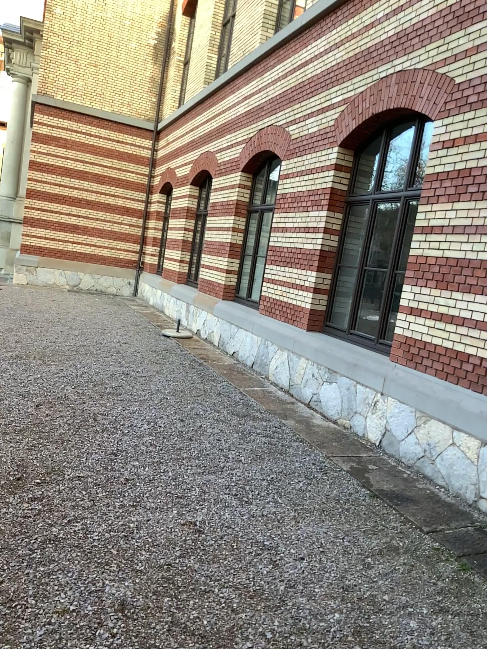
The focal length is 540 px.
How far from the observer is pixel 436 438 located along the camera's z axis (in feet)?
14.9

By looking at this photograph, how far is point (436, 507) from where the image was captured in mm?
3957

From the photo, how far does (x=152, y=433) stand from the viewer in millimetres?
4730

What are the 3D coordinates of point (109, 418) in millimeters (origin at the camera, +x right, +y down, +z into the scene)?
(-1228, 929, 4934)

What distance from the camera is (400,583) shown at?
2.94 metres

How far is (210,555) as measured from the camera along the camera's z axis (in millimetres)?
2949

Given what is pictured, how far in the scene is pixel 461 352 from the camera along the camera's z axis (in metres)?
4.45

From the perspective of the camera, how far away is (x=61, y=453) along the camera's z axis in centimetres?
402

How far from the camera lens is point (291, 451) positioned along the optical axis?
15.6ft

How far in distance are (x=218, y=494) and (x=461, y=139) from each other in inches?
142

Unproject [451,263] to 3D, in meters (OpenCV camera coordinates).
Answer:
(1.81, -0.46, 4.64)

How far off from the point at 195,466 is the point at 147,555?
4.25 feet

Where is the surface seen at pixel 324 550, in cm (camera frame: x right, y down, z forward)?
(48, 137, 316)

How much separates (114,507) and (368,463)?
2.31 metres

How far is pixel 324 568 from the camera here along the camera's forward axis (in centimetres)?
298

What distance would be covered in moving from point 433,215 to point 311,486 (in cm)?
268

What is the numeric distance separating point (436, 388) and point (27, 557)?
11.3ft

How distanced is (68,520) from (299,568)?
1.35 metres
